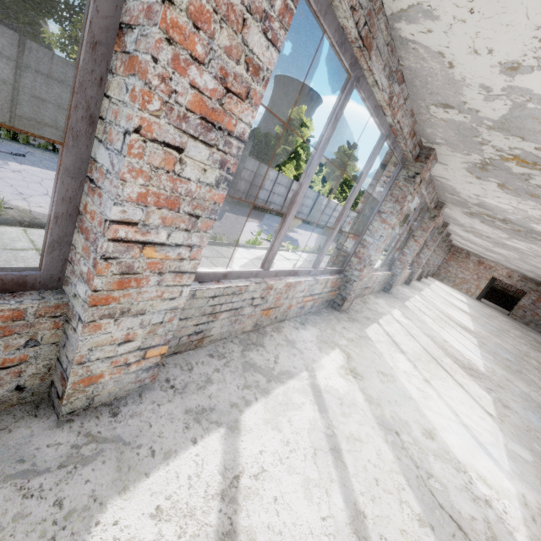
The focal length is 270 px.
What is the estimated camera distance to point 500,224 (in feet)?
24.6

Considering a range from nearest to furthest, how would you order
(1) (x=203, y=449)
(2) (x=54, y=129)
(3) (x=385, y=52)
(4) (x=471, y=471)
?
1. (1) (x=203, y=449)
2. (3) (x=385, y=52)
3. (4) (x=471, y=471)
4. (2) (x=54, y=129)

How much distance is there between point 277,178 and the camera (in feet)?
83.6

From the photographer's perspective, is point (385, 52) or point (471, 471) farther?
point (471, 471)

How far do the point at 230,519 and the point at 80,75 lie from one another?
228 cm

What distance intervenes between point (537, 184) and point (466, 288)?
23.0m

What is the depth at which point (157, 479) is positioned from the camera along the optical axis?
1510 mm

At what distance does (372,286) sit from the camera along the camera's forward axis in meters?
7.46

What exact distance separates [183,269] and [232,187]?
1978 centimetres

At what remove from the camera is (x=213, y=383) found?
7.57ft

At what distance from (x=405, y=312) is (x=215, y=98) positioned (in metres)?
7.80

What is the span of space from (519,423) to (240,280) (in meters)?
4.98

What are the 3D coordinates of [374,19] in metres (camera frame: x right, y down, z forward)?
(0.79, -1.92, 2.06)

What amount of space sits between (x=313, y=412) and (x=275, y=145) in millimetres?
28754

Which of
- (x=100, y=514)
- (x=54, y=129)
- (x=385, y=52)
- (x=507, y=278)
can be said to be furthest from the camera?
(x=507, y=278)

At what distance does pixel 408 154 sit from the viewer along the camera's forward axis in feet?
13.7

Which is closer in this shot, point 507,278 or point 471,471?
point 471,471

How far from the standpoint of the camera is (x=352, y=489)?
1.97 meters

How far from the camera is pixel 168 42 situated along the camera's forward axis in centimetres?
102

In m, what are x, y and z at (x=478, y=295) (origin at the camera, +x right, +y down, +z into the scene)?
(17.19, 2.07, 22.41)

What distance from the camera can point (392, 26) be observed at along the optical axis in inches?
87.8

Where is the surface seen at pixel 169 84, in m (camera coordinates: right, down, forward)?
(-0.41, -0.75, 1.09)

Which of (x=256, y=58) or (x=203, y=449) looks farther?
(x=203, y=449)
